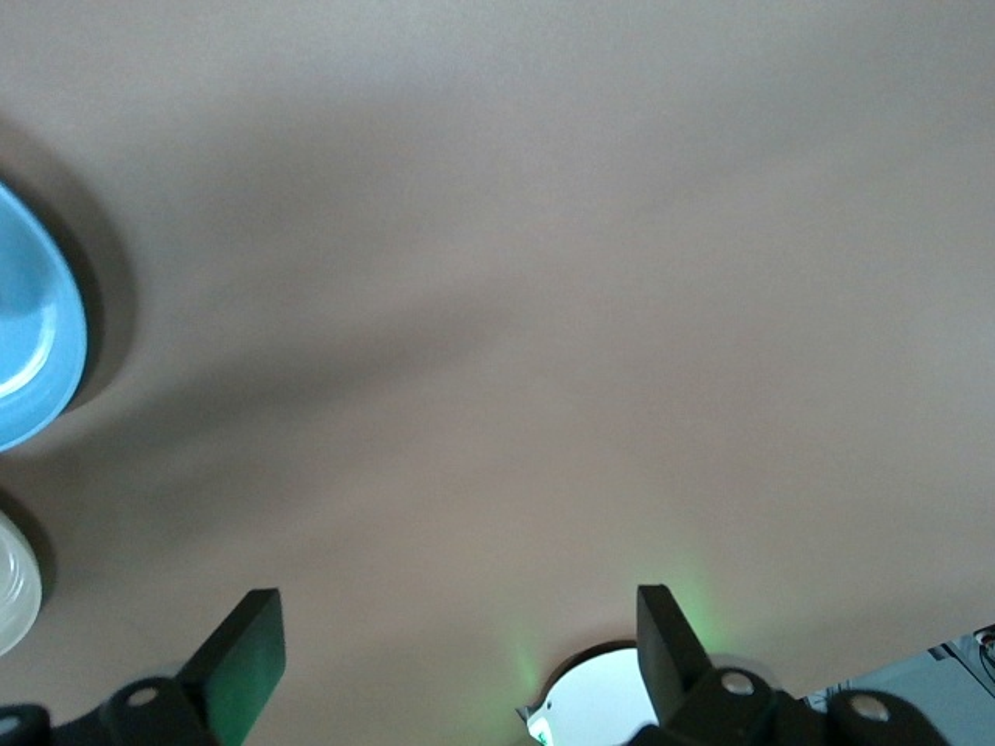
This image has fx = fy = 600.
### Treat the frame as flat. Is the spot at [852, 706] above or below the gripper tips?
below

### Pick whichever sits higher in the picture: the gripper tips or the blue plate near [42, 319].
the blue plate near [42, 319]

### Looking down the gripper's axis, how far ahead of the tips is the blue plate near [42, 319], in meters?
~0.174 metres

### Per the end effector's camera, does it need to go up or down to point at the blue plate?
up

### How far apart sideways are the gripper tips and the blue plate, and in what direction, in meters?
0.238 metres left

